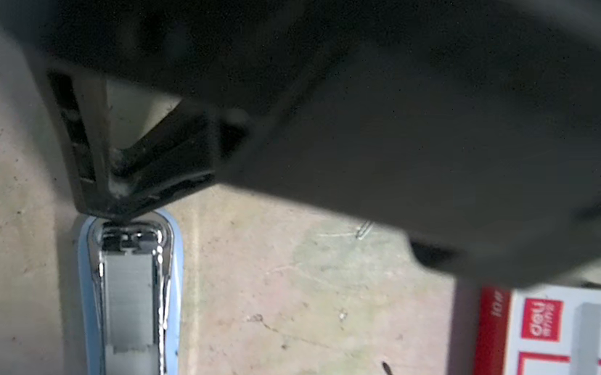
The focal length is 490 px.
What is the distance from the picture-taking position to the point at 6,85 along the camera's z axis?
11.7 centimetres

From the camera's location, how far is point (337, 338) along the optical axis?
151 mm

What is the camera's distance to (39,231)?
0.400ft

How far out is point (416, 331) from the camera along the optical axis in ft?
0.518

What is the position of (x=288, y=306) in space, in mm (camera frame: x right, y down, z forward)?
(-5, 32, 146)

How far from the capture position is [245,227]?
14.0cm

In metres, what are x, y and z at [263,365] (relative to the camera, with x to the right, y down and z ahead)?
(-0.012, 0.047, 0.145)

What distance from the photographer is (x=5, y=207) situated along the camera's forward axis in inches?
4.67

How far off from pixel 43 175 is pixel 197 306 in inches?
2.19

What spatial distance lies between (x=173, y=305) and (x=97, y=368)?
2.4cm

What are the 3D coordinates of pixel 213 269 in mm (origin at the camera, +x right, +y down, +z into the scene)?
(-25, 22, 138)

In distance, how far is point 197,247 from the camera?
137 millimetres

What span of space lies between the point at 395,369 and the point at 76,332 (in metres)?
0.091

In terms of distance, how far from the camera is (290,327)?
146mm

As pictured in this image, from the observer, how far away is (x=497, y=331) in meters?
0.154
